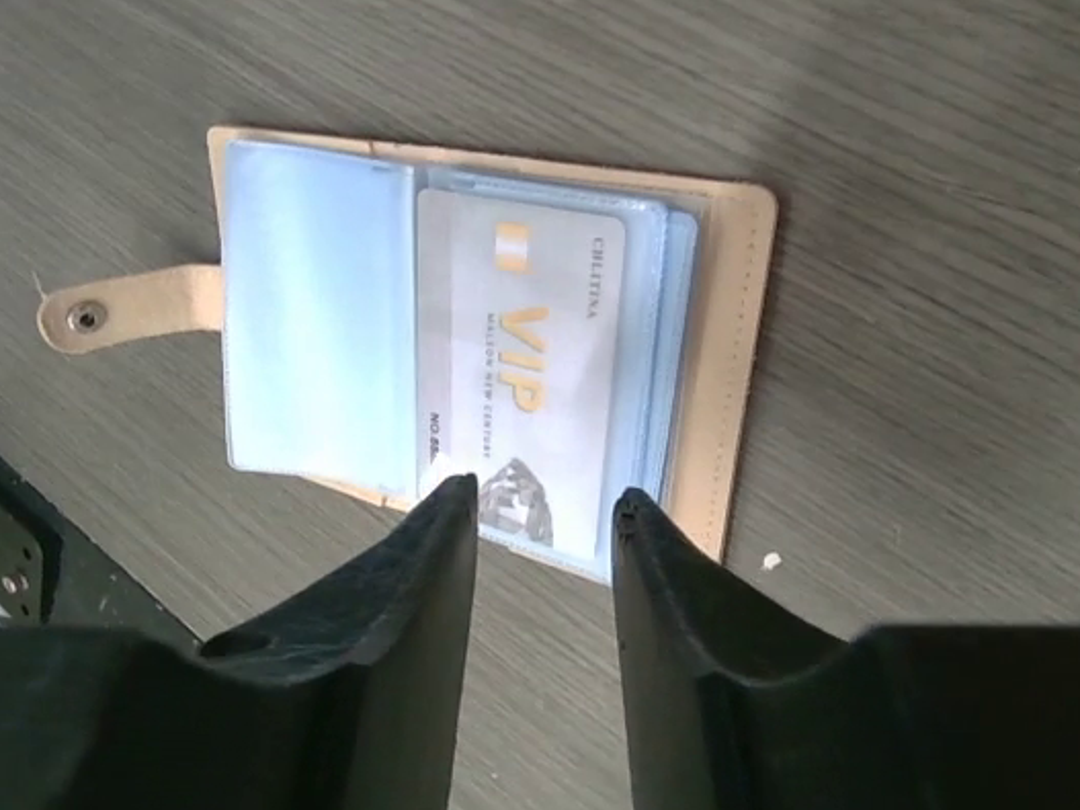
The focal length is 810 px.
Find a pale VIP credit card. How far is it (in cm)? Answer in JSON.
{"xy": [519, 279], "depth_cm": 19.1}
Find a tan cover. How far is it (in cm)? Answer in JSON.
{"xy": [173, 300], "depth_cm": 24.4}
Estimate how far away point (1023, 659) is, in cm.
3.3
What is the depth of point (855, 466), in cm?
17.1
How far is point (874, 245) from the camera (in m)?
0.155
